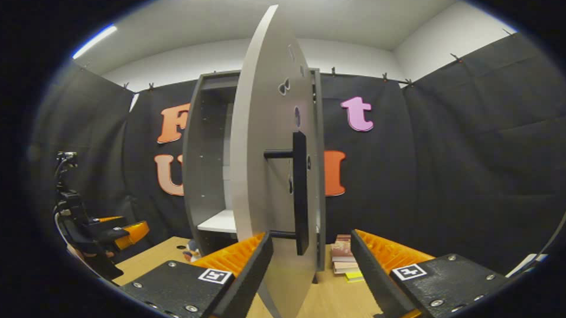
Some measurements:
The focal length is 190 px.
How far into the scene is the spot at (x=227, y=102), counting from the camera?
81.1 cm
What distance separates the spot at (x=210, y=224) from the spot at (x=213, y=196)?
15.1 cm
Does the spot at (x=200, y=105) lie farther from the camera than the spot at (x=426, y=178)?
nope
Checking: how far is the spot at (x=348, y=173) from my camera right now?
100.8 cm
The spot at (x=213, y=196) — depth?
71.5 cm
How far do you reckon the spot at (x=200, y=105) is from the spot at (x=227, y=102)?
25.5 cm
Find the distance between the spot at (x=383, y=94) and the camera.
106.0 cm
